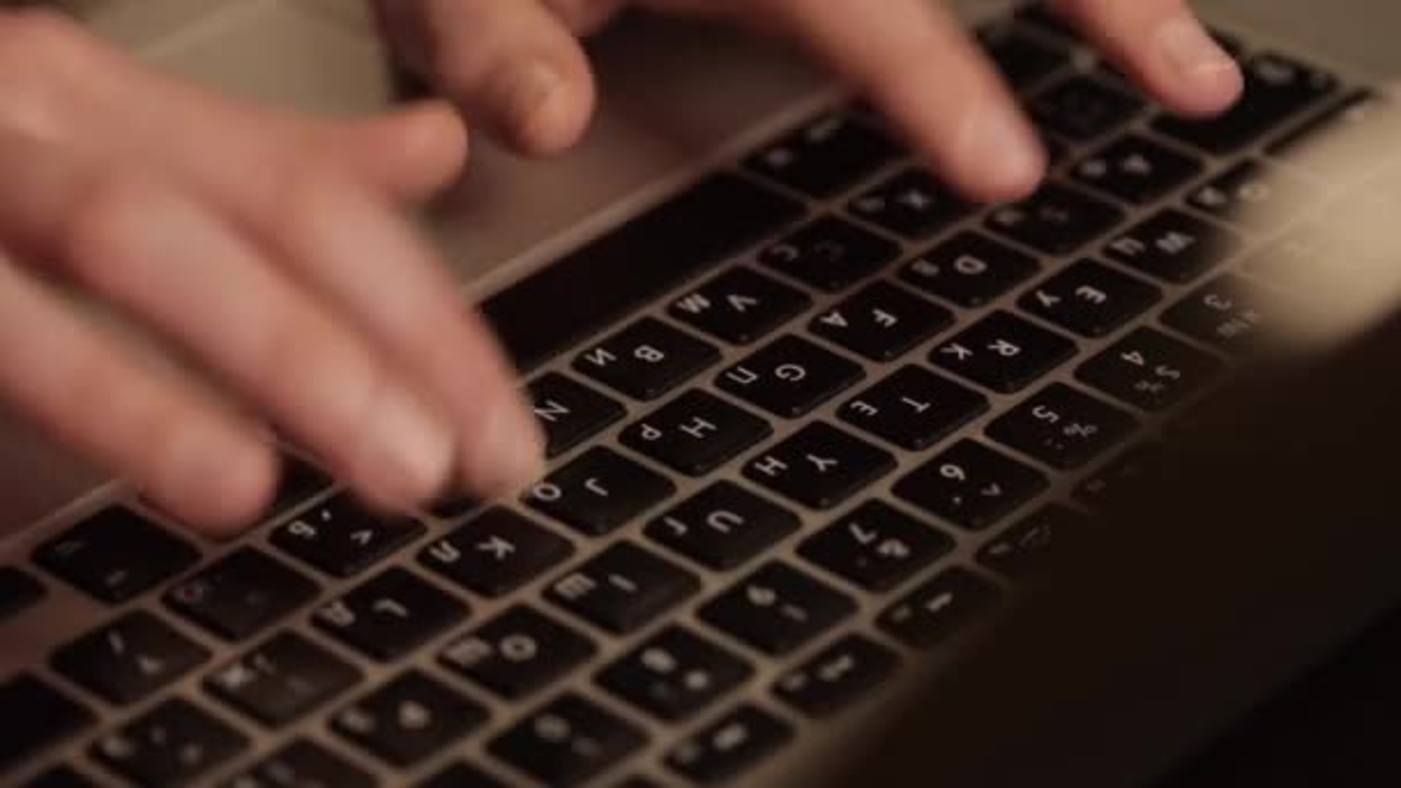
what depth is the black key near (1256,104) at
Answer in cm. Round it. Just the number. 53
